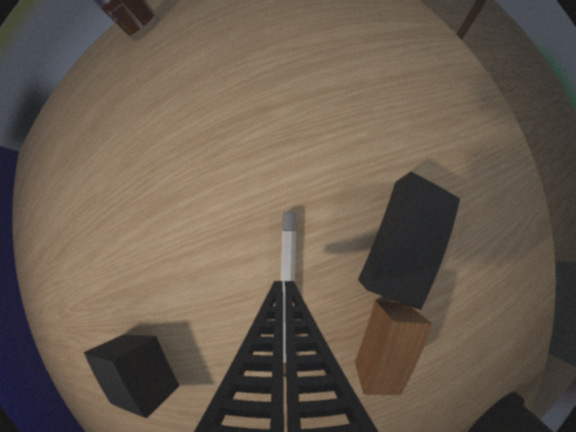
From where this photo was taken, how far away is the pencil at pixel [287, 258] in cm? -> 12.4 centimetres.
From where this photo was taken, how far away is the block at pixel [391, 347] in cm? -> 8.5 centimetres.
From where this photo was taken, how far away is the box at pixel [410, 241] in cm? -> 9.7 centimetres.
